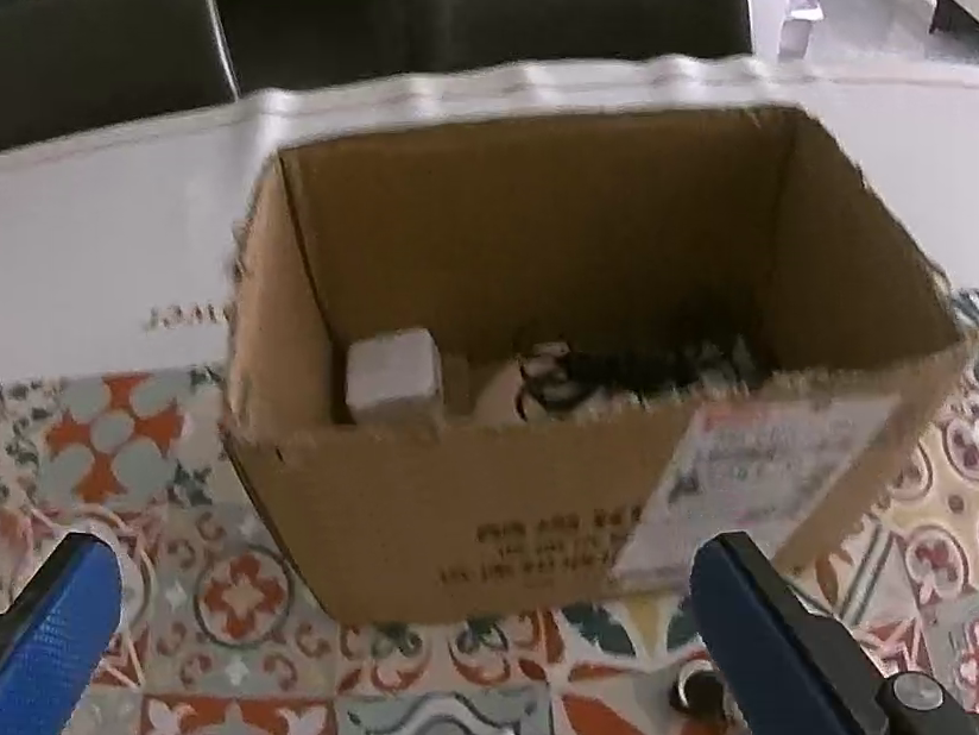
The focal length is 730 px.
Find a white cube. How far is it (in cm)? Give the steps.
Position in the image: (393, 371)
Endpoints: (344, 380), (439, 366)
Size in the image = √((439 − 344)² + (380 − 366)²) = 96 px
True size ≈ 4.7 cm
Depth = focal length × true size / size in the image = 730 × 4.7 / 96 = 35.7 cm
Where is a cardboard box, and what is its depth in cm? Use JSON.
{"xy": [581, 482], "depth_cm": 21.1}
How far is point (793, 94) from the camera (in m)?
0.540
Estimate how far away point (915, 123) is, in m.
0.504
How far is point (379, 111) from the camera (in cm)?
57.9
